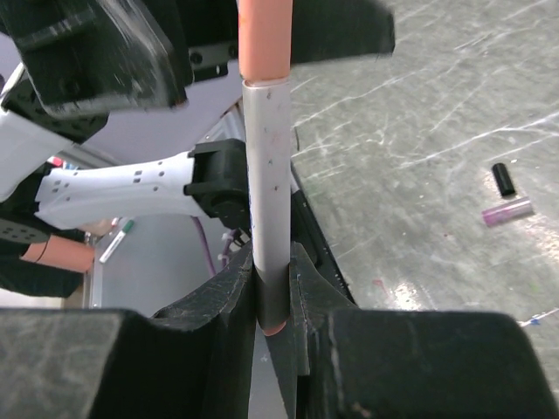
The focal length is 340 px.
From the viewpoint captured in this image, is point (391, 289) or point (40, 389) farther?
point (391, 289)

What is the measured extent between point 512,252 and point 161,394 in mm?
331

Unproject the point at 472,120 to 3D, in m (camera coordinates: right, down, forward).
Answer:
(0.198, -0.094, 0.363)

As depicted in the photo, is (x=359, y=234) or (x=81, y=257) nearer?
(x=359, y=234)

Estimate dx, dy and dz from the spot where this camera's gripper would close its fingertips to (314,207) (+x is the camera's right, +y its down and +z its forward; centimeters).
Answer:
(4.2, -1.9, 30.4)

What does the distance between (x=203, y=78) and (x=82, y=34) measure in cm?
7.0

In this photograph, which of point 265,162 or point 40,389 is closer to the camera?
point 40,389

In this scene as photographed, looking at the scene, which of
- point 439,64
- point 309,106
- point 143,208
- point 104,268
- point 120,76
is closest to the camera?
point 120,76

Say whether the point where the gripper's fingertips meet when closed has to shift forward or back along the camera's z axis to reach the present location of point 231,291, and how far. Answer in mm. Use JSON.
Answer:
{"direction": "back", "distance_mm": 59}

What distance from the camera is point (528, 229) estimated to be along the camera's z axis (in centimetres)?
29.5

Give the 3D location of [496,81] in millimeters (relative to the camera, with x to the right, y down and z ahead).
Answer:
(225, -135, 362)

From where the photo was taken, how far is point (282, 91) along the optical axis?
0.280 ft

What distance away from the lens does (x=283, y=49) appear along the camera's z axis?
0.081 metres

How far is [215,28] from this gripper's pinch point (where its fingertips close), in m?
0.112

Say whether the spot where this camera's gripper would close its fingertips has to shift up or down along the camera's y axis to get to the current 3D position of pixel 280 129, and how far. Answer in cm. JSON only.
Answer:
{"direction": "up", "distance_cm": 3.9}

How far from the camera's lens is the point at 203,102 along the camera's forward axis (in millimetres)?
645

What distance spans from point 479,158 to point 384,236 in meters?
0.123

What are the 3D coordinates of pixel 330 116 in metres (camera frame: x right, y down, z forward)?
(0.064, -0.133, 0.498)

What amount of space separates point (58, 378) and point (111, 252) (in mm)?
811

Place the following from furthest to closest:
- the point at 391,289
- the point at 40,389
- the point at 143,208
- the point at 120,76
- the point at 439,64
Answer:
the point at 439,64
the point at 143,208
the point at 391,289
the point at 120,76
the point at 40,389

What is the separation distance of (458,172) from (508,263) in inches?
4.07

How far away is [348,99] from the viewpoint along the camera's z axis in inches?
19.23

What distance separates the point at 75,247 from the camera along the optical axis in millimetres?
782

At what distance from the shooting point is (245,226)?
16.07 inches

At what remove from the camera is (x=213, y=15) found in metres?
0.165

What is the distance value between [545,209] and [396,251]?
0.135 m

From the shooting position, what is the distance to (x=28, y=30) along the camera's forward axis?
11.2 centimetres
